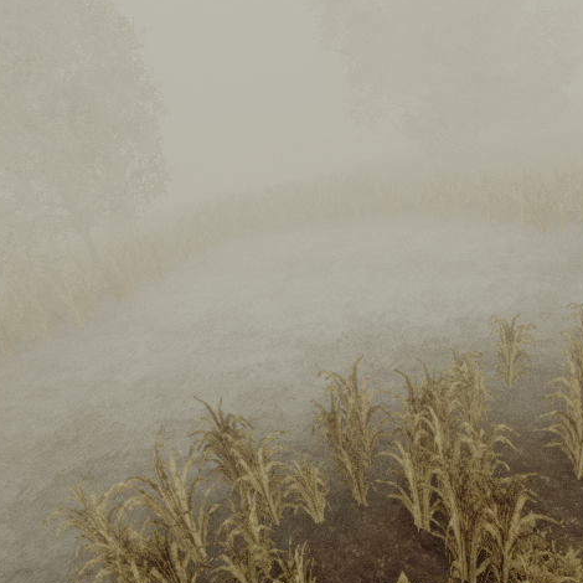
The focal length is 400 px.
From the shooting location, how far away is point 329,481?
19.8 ft

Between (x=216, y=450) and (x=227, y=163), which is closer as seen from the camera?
(x=216, y=450)

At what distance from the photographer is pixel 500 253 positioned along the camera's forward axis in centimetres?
1267

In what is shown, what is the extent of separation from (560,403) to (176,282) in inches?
573

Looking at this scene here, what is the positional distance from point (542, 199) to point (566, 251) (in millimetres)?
2249

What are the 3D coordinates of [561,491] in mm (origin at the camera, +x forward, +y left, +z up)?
(4930, -3630, -2692)

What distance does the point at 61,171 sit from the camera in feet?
56.2

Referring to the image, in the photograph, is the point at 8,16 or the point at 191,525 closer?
the point at 191,525

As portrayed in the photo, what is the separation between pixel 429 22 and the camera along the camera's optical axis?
90.2 ft

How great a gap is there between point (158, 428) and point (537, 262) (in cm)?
1129

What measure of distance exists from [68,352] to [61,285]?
8.41 feet

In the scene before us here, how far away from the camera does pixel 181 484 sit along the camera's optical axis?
499 cm

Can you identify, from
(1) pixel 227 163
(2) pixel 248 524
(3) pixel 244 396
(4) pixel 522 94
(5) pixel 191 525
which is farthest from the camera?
(1) pixel 227 163

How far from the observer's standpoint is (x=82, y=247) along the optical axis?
82.7ft

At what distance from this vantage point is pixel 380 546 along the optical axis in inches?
193

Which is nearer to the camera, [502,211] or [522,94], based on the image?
[502,211]

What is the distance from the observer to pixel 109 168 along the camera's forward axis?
17613mm

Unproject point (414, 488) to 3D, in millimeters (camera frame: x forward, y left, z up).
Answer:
(4720, -1546, -2453)

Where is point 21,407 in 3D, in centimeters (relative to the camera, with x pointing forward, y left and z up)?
(1045, 675, -295)

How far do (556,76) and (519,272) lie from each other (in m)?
23.5

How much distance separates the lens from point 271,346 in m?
10.5

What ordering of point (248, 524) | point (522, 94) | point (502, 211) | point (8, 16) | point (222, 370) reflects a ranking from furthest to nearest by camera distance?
point (522, 94)
point (8, 16)
point (502, 211)
point (222, 370)
point (248, 524)
